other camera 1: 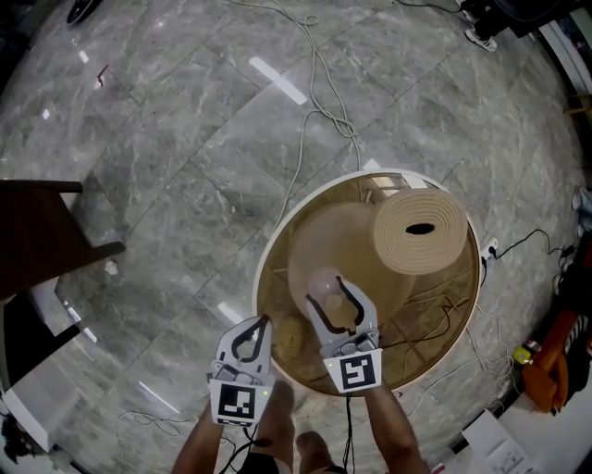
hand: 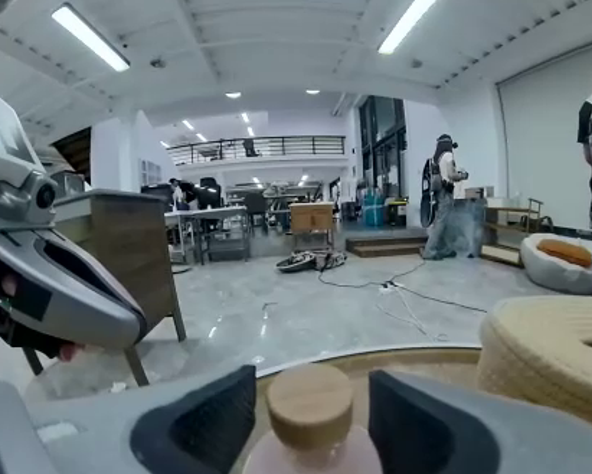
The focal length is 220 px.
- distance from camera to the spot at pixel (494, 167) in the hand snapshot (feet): 8
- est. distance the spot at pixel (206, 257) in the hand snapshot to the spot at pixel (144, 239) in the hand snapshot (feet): 9
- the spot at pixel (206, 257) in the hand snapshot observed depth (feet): 11
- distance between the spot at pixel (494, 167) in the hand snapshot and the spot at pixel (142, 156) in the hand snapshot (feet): 22
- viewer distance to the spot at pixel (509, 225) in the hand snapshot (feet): 7
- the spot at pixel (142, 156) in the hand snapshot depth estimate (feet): 14
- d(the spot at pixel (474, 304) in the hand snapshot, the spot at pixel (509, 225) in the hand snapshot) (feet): 7
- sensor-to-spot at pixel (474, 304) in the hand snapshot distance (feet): 4
